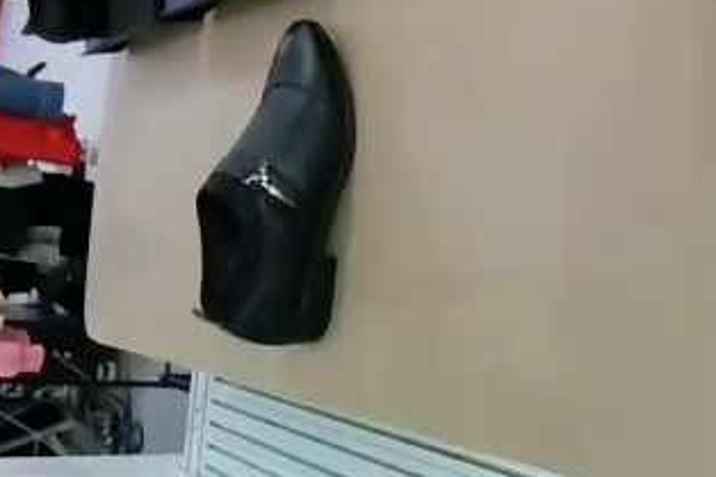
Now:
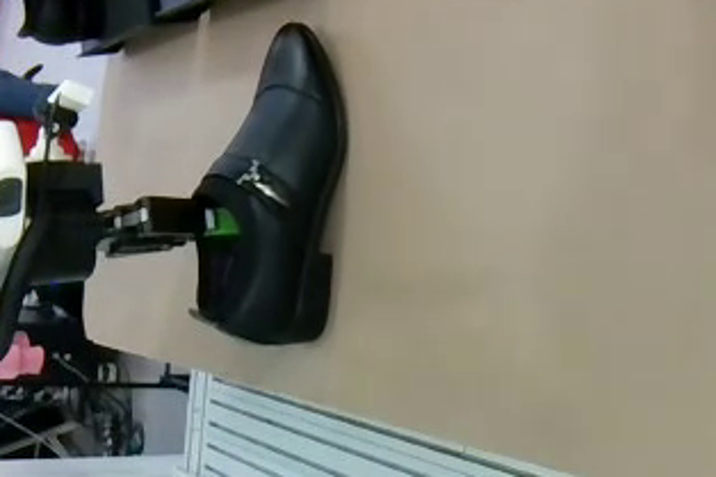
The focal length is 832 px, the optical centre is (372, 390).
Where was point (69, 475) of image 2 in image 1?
[68, 474]
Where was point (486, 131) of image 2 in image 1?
[491, 133]
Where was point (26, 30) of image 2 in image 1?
[29, 28]
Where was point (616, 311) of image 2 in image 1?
[620, 315]
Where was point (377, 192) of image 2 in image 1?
[381, 194]
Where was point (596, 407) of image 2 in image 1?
[599, 411]
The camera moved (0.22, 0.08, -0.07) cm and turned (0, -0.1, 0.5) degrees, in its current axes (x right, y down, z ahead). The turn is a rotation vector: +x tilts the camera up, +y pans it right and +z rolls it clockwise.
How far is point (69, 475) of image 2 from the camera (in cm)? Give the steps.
Same point in image 1: (68, 474)
Lens distortion: too large to triangulate
Estimated depth: about 209.1 cm
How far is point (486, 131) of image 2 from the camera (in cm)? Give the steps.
Same point in image 1: (491, 133)
Lens distortion: too large to triangulate
Estimated depth: about 53.3 cm
